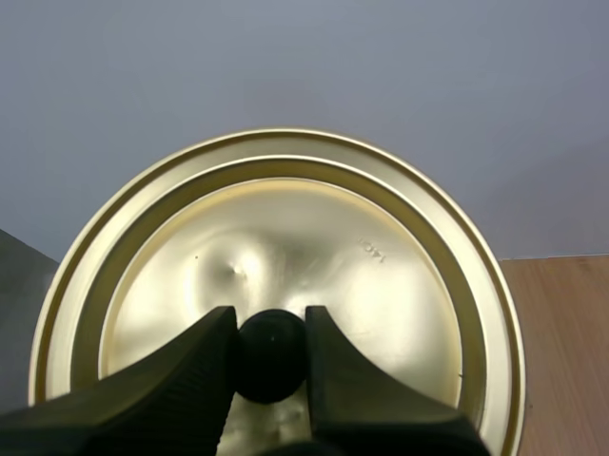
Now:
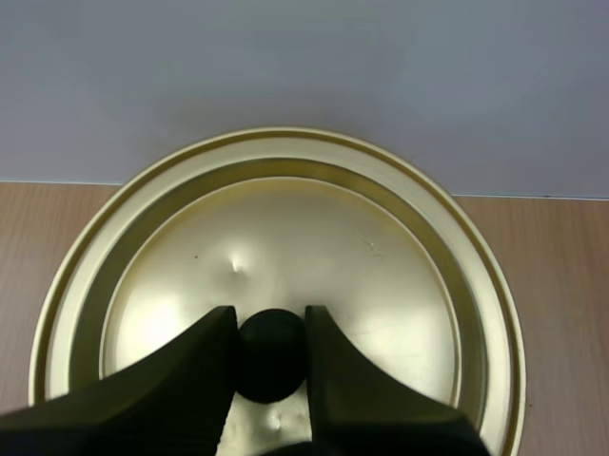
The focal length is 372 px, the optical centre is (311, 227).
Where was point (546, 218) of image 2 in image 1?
[514, 270]
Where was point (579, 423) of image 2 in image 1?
[554, 389]
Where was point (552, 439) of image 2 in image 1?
[538, 400]
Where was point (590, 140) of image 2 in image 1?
[508, 219]
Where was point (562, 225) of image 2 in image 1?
[525, 273]
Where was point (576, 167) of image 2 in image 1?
[513, 236]
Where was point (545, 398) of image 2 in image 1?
[530, 375]
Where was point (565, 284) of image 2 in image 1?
[532, 307]
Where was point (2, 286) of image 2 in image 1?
hidden
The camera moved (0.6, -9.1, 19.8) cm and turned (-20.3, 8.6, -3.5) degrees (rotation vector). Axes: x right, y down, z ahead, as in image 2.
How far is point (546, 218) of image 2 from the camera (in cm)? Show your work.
Match in image 1: (514, 270)
Lens distortion: small
Without the rotation = (514, 270) rotated by (20.3, -8.6, 3.5) degrees = (450, 148)
Parallax in x = 450 − 546 = -96 px
Pixels from centre = 450 − 311 = 139 px
Depth = (focal length × move right − pixels from centre × move ahead) ÷ parallax = (372 × 0.6 − 139 × 19.8) ÷ (-96) = (223.2 − 2752.2) ÷ (-96) = -2529 ÷ (-96) = 26.3 cm
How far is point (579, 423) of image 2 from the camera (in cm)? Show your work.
Match in image 1: (554, 389)
Lens distortion: small
Without the rotation = (554, 389) rotated by (20.3, -8.6, 3.5) degrees = (460, 252)
Parallax in y = 252 − 423 = -171 px
Pixels from centre = 252 − 227 = 25 px
Depth = (focal length × move down − pixels from centre × move ahead) ÷ parallax = (372 × (-9.1) − 25 × 19.8) ÷ (-171) = (-3385.2 − 495) ÷ (-171) = -3880.2 ÷ (-171) = 22.7 cm
